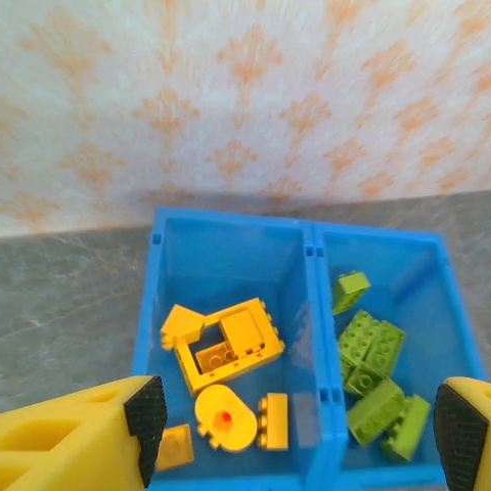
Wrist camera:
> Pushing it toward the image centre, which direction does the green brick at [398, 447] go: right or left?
left
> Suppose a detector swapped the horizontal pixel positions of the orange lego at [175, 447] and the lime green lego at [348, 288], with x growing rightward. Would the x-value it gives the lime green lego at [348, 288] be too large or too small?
too small
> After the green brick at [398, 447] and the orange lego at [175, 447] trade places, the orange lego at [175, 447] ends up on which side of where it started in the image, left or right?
right
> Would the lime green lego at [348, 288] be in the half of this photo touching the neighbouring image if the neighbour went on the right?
yes
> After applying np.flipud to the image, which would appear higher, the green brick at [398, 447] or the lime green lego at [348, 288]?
the green brick
